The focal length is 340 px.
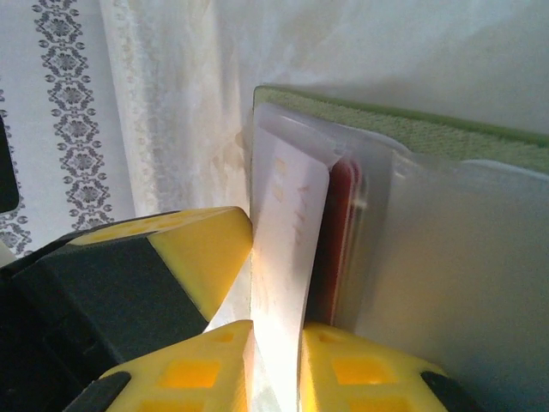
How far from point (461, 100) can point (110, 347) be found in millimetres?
118

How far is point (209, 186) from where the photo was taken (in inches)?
7.80

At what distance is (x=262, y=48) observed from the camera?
12.0cm

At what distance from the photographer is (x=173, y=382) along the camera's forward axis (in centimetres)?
6.5

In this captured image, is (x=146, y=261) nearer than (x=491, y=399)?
No

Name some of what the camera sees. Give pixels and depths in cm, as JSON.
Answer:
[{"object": "red card", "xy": [343, 215], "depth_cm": 9.0}]

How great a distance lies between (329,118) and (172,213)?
0.09m

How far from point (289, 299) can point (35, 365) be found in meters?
0.08

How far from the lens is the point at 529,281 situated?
55 mm

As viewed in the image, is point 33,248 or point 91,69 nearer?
point 33,248

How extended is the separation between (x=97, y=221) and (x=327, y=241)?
24.58 inches

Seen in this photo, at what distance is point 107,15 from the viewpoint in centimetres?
50.9

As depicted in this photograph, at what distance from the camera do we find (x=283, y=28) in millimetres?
107

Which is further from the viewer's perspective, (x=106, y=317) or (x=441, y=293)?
(x=106, y=317)

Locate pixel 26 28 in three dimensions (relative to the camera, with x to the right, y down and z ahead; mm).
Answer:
(-426, -310, 573)

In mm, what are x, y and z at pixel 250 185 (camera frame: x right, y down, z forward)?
(-10, -10, 143)

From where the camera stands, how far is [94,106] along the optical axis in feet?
2.03

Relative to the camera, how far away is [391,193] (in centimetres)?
7.8
